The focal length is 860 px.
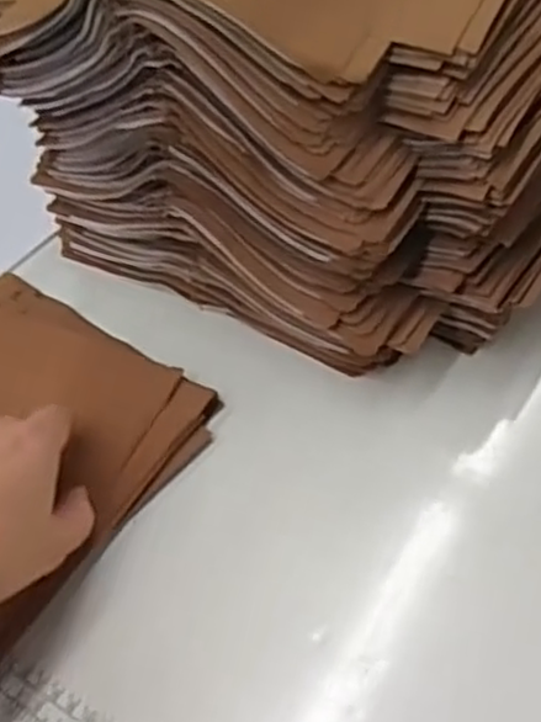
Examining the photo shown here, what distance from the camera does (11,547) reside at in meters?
0.382

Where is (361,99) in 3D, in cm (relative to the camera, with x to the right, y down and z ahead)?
(4.8, -13.9, 45.1)

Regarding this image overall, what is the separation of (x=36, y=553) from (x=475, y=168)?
292 millimetres

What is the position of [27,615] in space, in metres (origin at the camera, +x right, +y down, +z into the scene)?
(-0.116, 0.122, 0.419)

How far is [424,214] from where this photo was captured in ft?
1.569

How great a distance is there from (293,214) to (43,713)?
27.5 cm

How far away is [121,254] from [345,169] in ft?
0.630

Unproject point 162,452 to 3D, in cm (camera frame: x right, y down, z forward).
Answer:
(-6.0, 5.1, 48.2)

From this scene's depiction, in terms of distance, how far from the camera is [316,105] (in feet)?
1.448

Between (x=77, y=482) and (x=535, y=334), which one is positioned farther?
(x=535, y=334)

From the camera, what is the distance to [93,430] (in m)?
0.490

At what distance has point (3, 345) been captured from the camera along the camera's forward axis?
54.0cm

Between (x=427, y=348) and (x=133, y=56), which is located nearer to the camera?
(x=133, y=56)

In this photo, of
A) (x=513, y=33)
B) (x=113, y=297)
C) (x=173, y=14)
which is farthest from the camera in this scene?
(x=113, y=297)

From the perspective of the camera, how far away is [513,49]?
0.482 metres

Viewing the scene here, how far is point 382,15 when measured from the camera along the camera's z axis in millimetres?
471

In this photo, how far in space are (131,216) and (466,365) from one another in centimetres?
23.0

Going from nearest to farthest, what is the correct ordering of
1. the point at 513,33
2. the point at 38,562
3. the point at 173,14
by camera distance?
the point at 38,562 < the point at 173,14 < the point at 513,33

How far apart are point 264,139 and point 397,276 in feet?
0.346

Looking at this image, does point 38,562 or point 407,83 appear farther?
point 407,83

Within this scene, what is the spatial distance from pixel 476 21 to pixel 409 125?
7.4cm

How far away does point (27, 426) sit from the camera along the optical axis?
0.417m

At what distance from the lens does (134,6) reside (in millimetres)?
445
